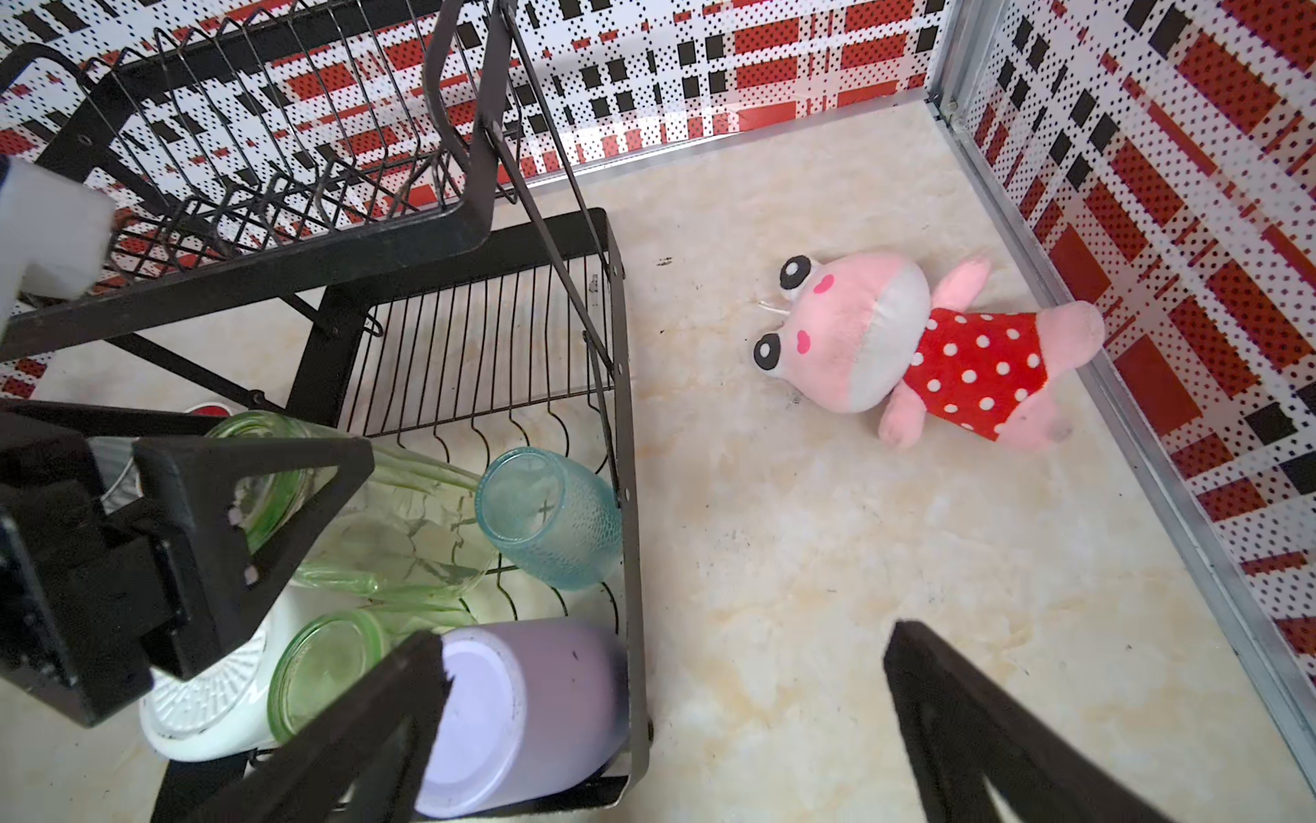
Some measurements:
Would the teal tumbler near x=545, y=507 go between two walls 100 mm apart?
yes

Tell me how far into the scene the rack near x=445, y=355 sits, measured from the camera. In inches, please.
17.8 in

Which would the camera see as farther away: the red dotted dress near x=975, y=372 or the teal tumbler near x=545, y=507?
the red dotted dress

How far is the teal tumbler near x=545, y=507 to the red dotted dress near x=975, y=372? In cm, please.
28.4 cm

